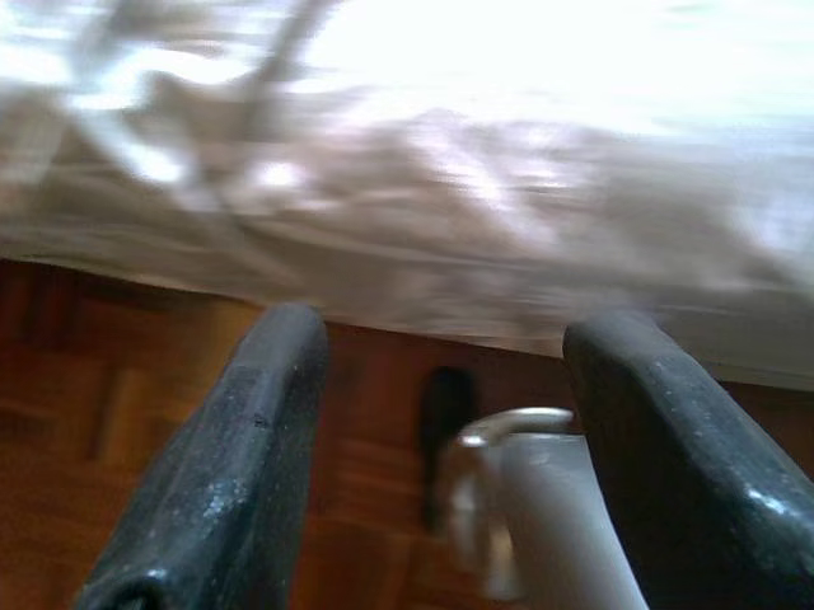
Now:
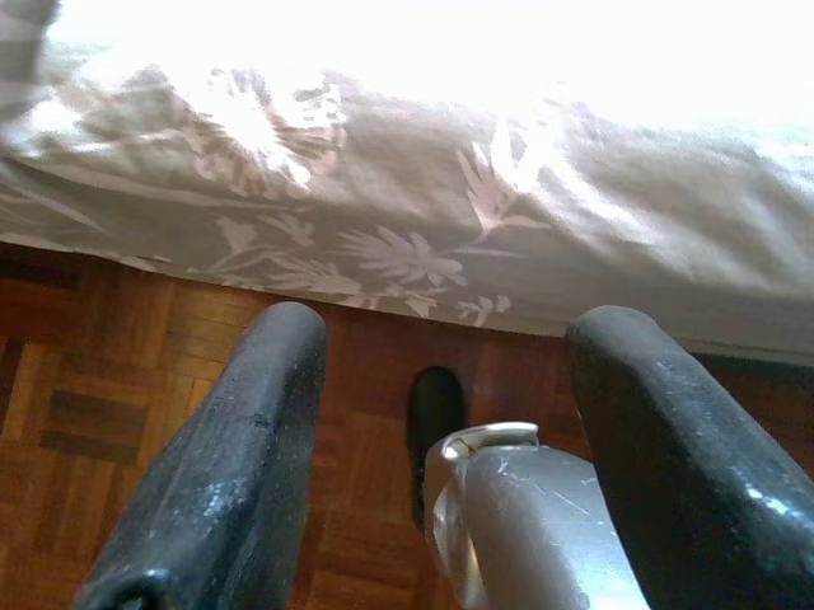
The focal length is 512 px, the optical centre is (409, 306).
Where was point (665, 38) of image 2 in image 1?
out of view
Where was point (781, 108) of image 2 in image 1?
out of view
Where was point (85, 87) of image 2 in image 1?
[313, 145]
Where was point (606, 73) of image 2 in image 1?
out of view
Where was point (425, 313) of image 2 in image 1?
hidden
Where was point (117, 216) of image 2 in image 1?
[313, 270]
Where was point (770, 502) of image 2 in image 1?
on the gripper
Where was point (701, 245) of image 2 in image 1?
out of view
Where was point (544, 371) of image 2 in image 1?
hidden
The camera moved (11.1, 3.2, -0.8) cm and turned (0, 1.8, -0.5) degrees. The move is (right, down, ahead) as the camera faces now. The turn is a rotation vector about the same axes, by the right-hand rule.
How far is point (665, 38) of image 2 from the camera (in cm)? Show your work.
Same point in image 1: out of view, so can't triangulate
Estimated depth ≈ 24.6 cm
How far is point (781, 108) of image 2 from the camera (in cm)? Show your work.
Same point in image 1: out of view, so can't triangulate
Estimated depth ≈ 24.3 cm
